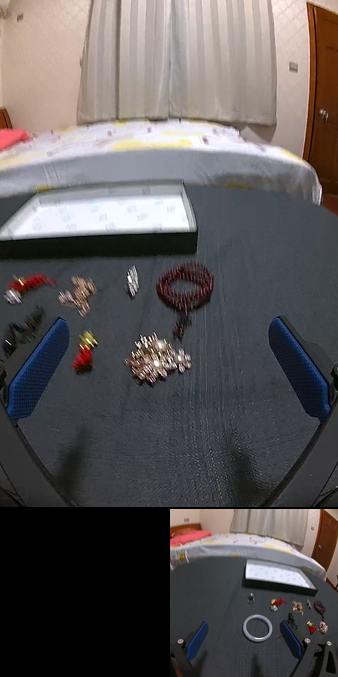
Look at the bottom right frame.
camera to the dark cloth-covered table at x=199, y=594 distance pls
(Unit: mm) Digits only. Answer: 249
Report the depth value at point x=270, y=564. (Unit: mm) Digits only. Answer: 470
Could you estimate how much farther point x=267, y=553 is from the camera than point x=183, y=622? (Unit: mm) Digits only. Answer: 445
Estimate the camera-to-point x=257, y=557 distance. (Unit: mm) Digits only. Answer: 620
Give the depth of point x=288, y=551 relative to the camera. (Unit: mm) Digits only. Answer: 631
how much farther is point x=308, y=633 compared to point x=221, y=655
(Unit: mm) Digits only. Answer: 65
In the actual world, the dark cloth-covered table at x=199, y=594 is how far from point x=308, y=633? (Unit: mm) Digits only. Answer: 354
